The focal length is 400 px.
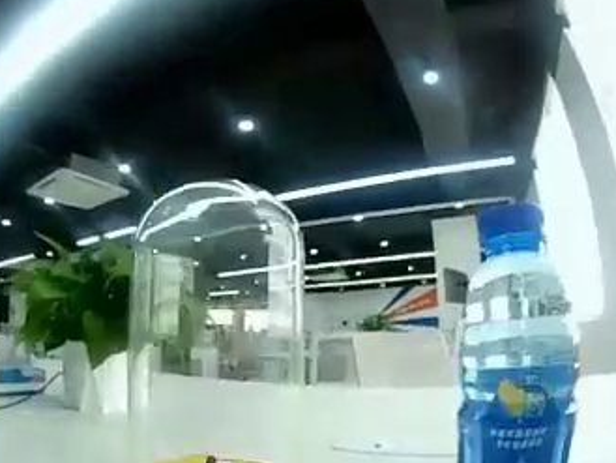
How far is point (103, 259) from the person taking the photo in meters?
0.59

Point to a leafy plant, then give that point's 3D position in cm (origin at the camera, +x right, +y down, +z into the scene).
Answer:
(73, 302), at (-35.6, 10.6, 52.4)

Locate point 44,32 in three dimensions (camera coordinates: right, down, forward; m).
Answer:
(-1.551, -1.308, 1.839)

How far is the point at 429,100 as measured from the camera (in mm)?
3147

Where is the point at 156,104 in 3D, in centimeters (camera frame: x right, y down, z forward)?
(-119.7, -107.3, 296.4)

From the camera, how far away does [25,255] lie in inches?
171.52

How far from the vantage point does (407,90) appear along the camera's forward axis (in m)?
3.05

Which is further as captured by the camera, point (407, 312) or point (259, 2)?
point (407, 312)

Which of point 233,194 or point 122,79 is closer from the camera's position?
point 233,194

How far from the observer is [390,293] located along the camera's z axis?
18.288 feet

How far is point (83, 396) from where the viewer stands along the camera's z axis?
56.7 cm

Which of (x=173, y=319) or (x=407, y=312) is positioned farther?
(x=407, y=312)

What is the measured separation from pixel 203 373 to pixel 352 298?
5.47m

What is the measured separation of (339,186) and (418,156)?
0.90m

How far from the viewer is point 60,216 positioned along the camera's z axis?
14.246 feet

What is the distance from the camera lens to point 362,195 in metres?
4.75

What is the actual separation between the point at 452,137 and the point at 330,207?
6.086 ft

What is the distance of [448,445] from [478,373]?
0.35m
